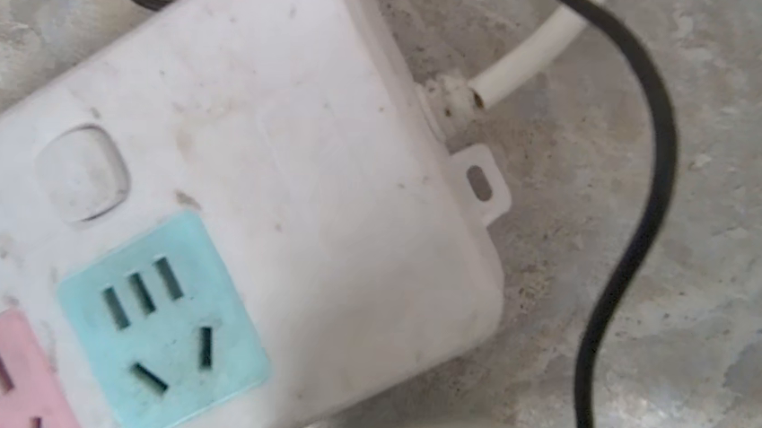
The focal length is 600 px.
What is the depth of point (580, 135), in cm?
13.3
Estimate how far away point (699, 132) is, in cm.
13.0
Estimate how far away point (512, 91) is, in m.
0.134
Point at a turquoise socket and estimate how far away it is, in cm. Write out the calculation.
Location: (165, 322)
Edge pixels: (124, 246), (203, 411)
Size in the image = sqrt((203 - 124)^2 + (411 - 246)^2) = 183 px
Actual size ≈ 3.3 cm
Distance from the camera = focal length * actual size / size in the image = 600 * 3.3 / 183 = 10.8 cm
